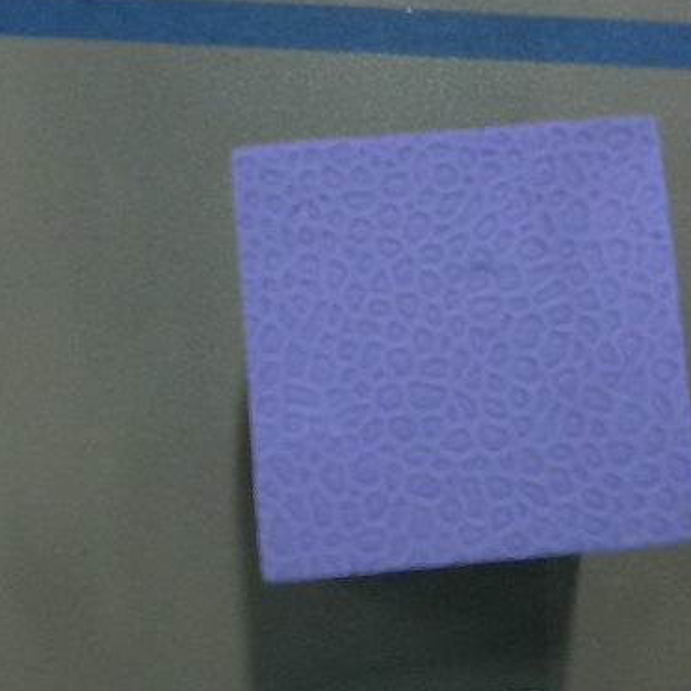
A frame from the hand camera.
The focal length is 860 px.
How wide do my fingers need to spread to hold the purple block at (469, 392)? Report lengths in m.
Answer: 0.06 m
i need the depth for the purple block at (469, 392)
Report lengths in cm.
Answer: 12 cm
